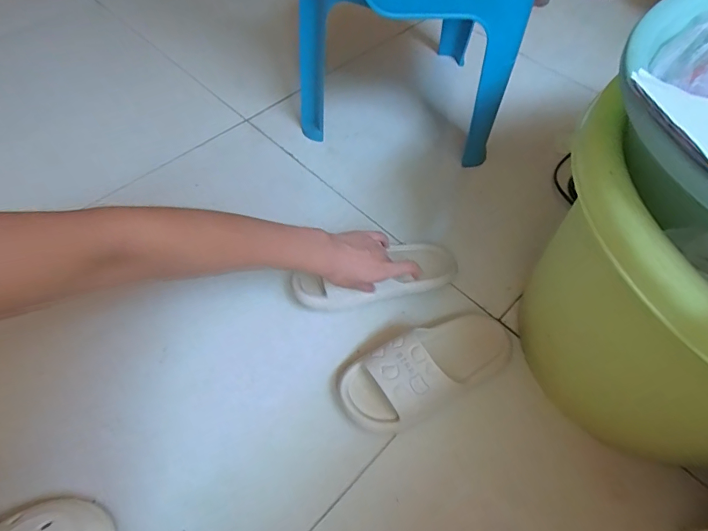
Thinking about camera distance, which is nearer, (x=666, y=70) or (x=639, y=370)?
(x=666, y=70)

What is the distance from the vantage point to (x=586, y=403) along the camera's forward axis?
20.99 inches

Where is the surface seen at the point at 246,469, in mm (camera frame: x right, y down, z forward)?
(-129, 245, 496)

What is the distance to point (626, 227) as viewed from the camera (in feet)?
0.97

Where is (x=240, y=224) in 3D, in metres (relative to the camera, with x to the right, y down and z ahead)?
(-0.099, -0.036, 0.361)

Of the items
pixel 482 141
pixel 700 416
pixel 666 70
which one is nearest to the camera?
pixel 666 70

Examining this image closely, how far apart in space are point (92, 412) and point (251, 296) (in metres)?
0.24

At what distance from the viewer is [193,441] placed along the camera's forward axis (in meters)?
0.51

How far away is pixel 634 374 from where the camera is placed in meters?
0.50

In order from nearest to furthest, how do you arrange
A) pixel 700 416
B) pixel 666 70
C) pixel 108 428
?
1. pixel 666 70
2. pixel 700 416
3. pixel 108 428

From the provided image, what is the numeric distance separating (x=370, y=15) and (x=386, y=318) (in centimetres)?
76.1

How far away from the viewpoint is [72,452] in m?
0.50

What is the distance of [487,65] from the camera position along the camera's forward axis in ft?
2.03

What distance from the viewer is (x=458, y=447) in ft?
1.69

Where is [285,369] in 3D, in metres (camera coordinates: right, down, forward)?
(-0.093, 0.140, 0.558)

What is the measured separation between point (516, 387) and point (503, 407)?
0.03 metres

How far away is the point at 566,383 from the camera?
1.790 feet

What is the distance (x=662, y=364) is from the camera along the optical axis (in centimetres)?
48.7

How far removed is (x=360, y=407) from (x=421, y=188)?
409mm

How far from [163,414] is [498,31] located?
684 millimetres

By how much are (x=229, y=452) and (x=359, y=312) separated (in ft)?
0.80

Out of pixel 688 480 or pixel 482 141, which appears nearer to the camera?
pixel 688 480

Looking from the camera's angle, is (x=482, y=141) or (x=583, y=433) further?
(x=482, y=141)
